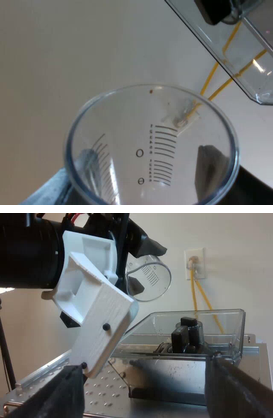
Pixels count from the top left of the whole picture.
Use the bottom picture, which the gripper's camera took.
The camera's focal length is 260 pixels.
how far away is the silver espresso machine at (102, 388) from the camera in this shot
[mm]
Approx. 316 millimetres.
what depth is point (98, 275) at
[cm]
Approx. 20.2 centimetres.
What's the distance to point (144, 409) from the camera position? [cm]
Approx. 26.2 centimetres.
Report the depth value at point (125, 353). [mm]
Approx. 261 millimetres.
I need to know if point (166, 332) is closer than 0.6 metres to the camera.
Yes.
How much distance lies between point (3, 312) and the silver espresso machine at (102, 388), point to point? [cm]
Approx. 134.1 centimetres.
